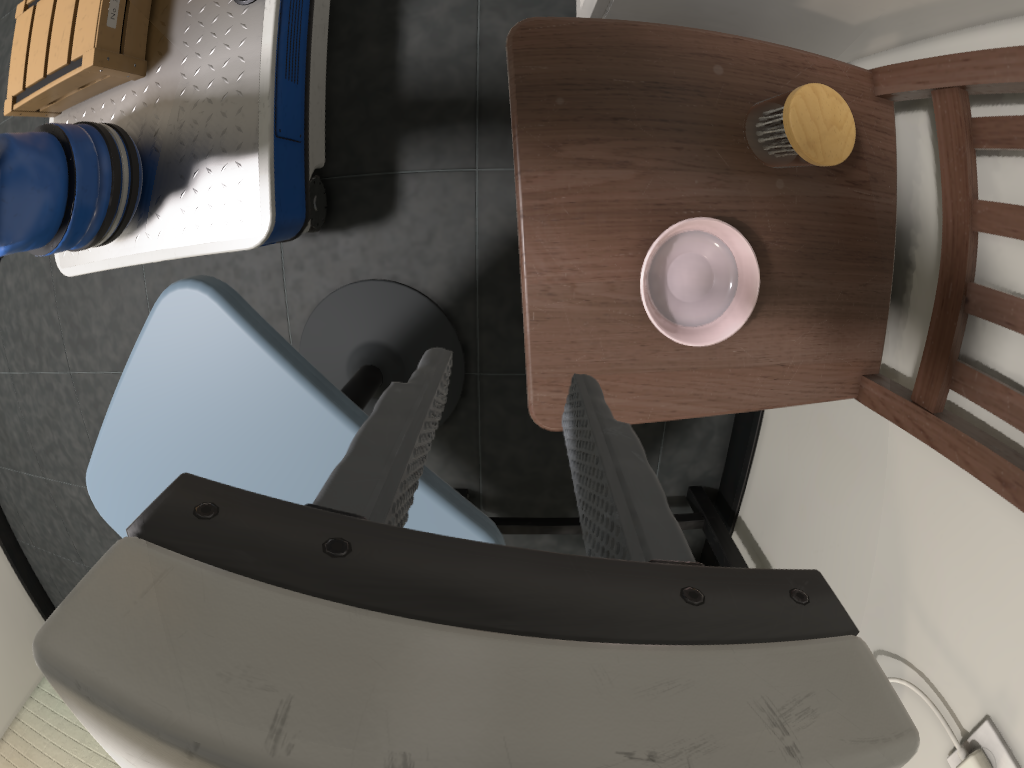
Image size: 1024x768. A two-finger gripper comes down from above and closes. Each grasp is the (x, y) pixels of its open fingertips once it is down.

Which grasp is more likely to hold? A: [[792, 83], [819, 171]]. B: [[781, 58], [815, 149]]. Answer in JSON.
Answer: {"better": "A", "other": "finger_hits_object"}

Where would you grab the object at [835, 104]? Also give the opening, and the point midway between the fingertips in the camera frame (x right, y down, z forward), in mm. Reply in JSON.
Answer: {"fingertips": [[790, 80], [818, 175]], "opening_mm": 90, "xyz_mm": [262, -229, 331]}

